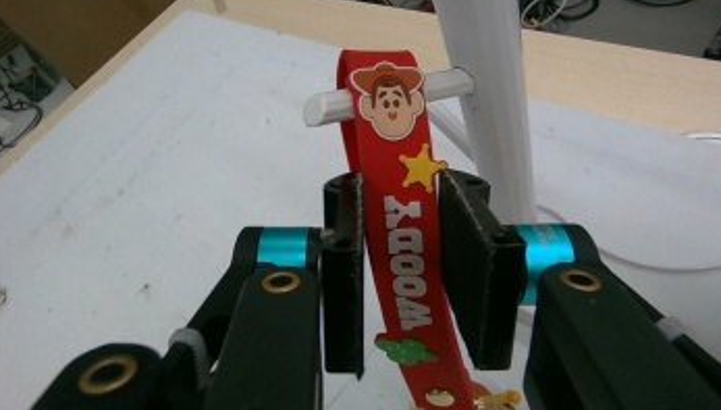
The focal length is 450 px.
The photo places the red rubber strap located at <404, 165> at a depth of 9.9cm.
The 3D distance between the spot at <414, 273> and the red rubber strap located at <404, 165> comes to 2.5cm.
The distance separating the spot at <144, 292> and the short peg located at <327, 103> is roughly 27.3cm.
Out of the white post located at <485, 59> and the short peg located at <327, 103>, the one further from the camera is the white post.
The distance separating the white post located at <485, 59> and the spot at <94, 105> is roughly 50.3cm.
Of the pair the spot at <414, 273> and the spot at <589, 144>, the one farther out is the spot at <589, 144>.
Measured point to point, the spot at <468, 1> and the spot at <686, 211> are 18.2cm apart.
The direct distance between the spot at <61, 86> and the spot at <589, 144> works out to 212.6cm.
